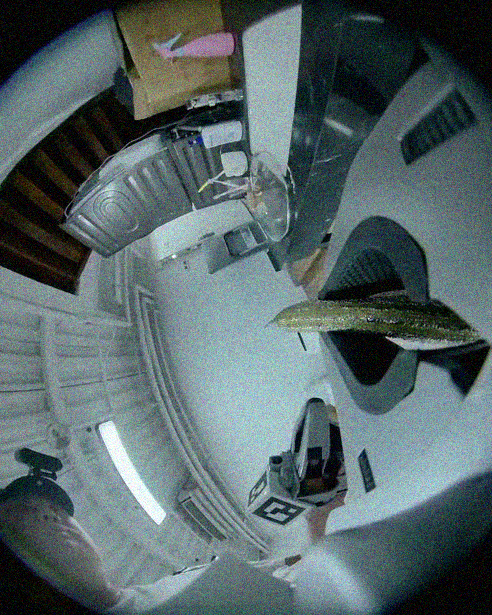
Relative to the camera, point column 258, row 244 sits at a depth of 2.14 m.
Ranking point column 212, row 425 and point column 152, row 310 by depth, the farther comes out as point column 152, row 310.
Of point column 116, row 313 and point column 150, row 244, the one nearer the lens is point column 116, row 313.
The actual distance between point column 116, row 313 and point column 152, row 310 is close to 0.65 m.
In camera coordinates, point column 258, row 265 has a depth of 2.37 m.
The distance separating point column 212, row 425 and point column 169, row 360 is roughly 1.24 m.
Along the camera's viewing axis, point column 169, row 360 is 2.14 m out.
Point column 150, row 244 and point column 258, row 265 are 2.43 m apart.
